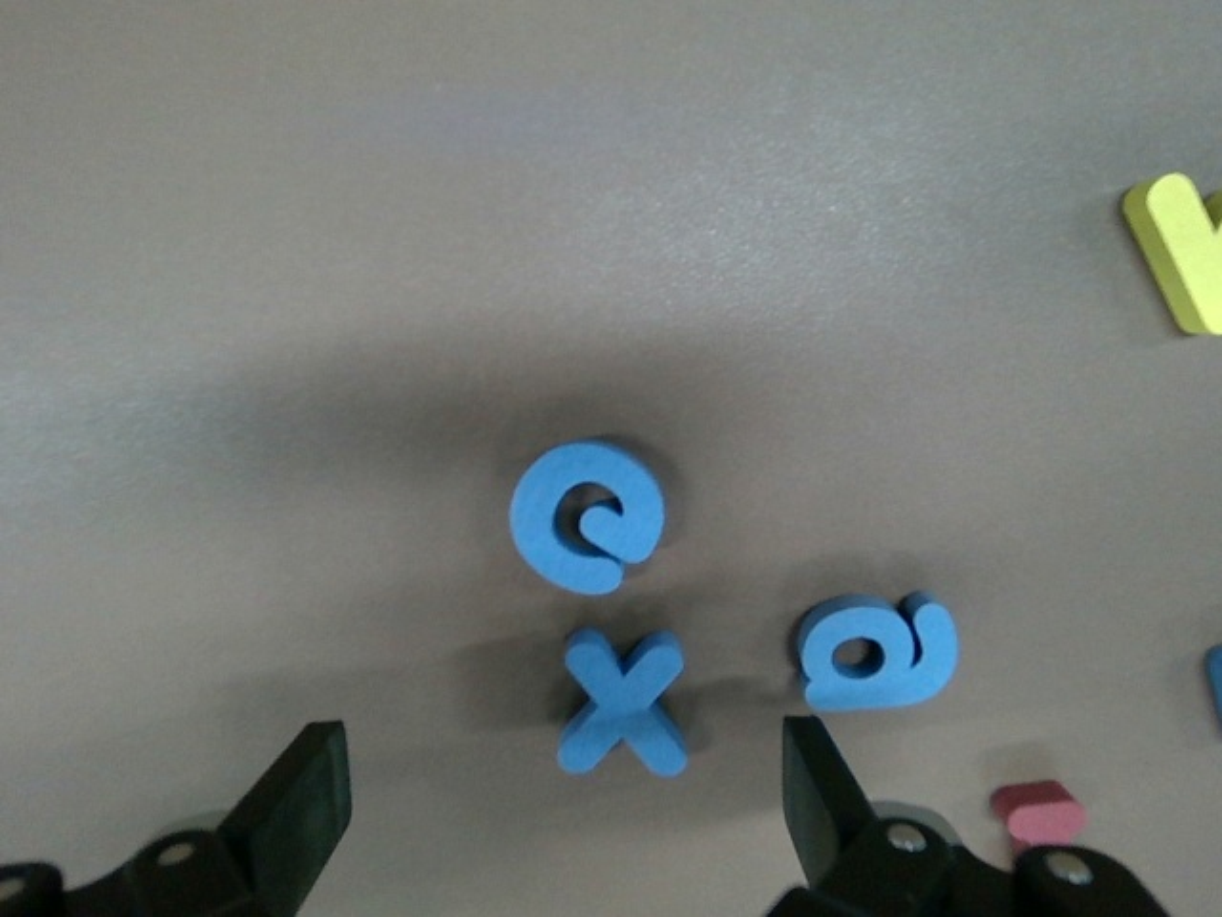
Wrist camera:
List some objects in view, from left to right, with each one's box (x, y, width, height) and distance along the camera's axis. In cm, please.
- blue letter: [510, 441, 154, 153]; 15.5 cm
- blue letter: [558, 629, 129, 147]; 16.2 cm
- blue letter: [798, 592, 161, 119]; 15.8 cm
- yellow letter: [1123, 174, 99, 160]; 14.0 cm

